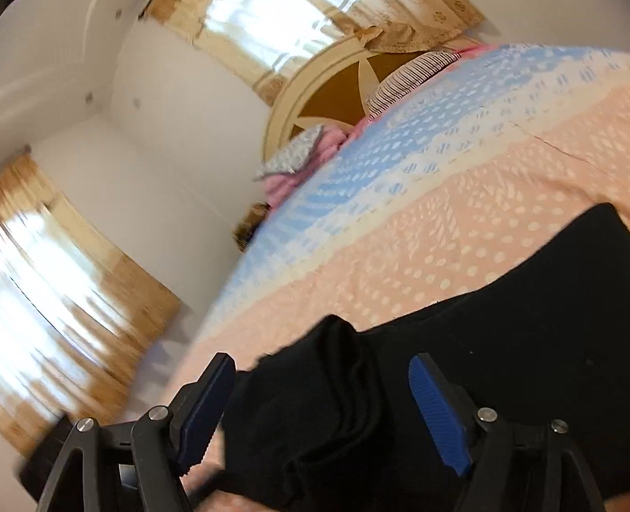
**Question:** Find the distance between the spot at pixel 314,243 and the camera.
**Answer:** The depth is 25.0 in.

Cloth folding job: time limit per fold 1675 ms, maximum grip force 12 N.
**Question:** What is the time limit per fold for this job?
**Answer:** 1675 ms

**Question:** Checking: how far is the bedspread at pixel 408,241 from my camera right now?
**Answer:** The camera is 13.2 in from the bedspread at pixel 408,241.

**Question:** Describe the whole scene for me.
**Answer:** The tilted view shows a bedroom with a bed covered in a peach, cream and blue spread, with pillows near a curved headboard. A black cloth lies on the bed in front of two dark gripper fingers with blue pads. Light comes through tan curtains against pale walls.

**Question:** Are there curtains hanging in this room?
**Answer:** Yes, there are.

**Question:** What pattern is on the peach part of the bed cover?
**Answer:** Pale dots

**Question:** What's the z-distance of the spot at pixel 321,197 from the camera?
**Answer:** Around 35.5 in.

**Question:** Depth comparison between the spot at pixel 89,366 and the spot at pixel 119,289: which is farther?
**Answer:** The spot at pixel 119,289, it's more distant.

